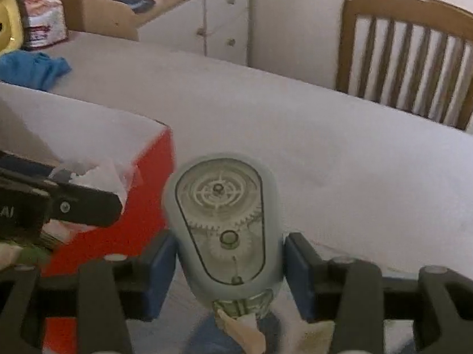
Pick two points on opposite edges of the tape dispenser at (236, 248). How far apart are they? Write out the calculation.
Real size ≈ 6.0 cm
Edge pixels: (205, 156), (259, 317)
Apparent size = √((259 - 205)² + (317 - 156)²) = 170 px
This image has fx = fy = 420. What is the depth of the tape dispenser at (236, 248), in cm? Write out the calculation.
Distance from the camera = focal length × real size / apparent size = 420 × 6.0 / 170 = 14.8 cm
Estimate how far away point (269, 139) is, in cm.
55.6
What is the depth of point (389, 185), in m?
0.485
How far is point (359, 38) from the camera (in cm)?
117.5
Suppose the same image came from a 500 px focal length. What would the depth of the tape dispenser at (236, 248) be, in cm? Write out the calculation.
Distance from the camera = focal length × real size / apparent size = 500 × 6.0 / 170 = 17.6 cm
